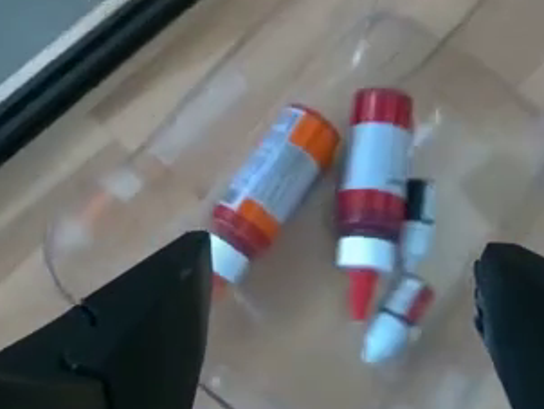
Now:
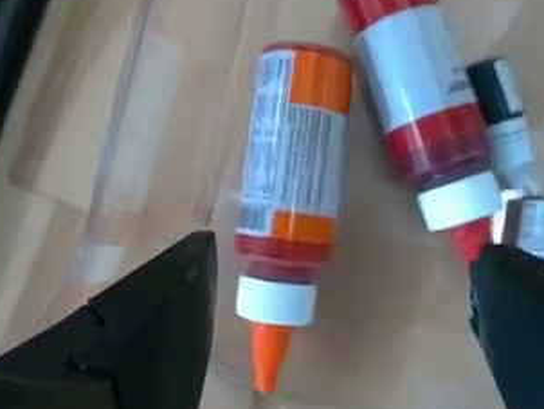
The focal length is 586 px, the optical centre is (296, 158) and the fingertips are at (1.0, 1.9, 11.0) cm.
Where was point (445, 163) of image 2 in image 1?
[368, 222]
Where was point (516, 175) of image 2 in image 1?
[407, 257]
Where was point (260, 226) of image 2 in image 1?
[232, 201]
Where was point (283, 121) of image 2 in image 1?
[277, 147]
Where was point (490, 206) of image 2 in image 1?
[381, 264]
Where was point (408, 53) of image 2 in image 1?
[375, 148]
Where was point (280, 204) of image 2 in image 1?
[251, 194]
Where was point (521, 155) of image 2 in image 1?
[417, 248]
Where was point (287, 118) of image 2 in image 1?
[281, 146]
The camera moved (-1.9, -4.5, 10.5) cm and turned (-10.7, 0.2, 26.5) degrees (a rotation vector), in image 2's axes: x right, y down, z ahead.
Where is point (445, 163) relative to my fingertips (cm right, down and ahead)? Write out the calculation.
Match in image 1: (368, 222)
Lens distortion: small
Without the rotation = (368, 222) rotated by (10.7, -0.2, -26.5) degrees = (362, 78)
Disparity in y = 78 − 163 = -85 px
Pixels from centre = 78 − 158 = -80 px
Depth = (focal length × move down − pixels from centre × move ahead) / disparity = (586 × (-4.5) − (-80) × 10.5) / (-85) = (-2637 − (-840)) / (-85) = -1797 / (-85) = 21.1 cm
Right of the camera = (x − centre x) × depth / focal length = (445 − 296) × 21.1 / 586 = 5.4 cm
Down from the camera = (y − centre y) × depth / focal length = (163 − 158) × 21.1 / 586 = 0.2 cm
From the fingertips = (right, down, depth) − fingertips = (5.4, 0.2, 21.1) − (1.0, 1.9, 11.0) = (4.4, -1.7, 10.1) cm
If I closed now, would that point be between the fingertips? no
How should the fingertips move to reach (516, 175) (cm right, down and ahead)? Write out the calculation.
Match in image 1: (407, 257)
Lens distortion: small
Without the rotation = (407, 257) rotated by (10.7, -0.2, -26.5) degrees = (412, 92)
Disparity in x = 412 − 516 = -104 px
Pixels from centre = 412 − 296 = 116 px
Depth = (focal length × move right − pixels from centre × move ahead) / disparity = (586 × (-1.9) − 116 × 10.5) / (-104) = (-1113.4 − 1218) / (-104) = -2331.4 / (-104) = 22.4 cm
Right of the camera = (x − centre x) × depth / focal length = (516 − 296) × 22.4 / 586 = 8.4 cm
Down from the camera = (y − centre y) × depth / focal length = (175 − 158) × 22.4 / 586 = 0.6 cm
From the fingertips = (right, down, depth) − fingertips = (8.4, 0.6, 22.4) − (1.0, 1.9, 11.0) = (7.4, -1.3, 11.4) cm
If I closed now, would that point be between the fingertips? no
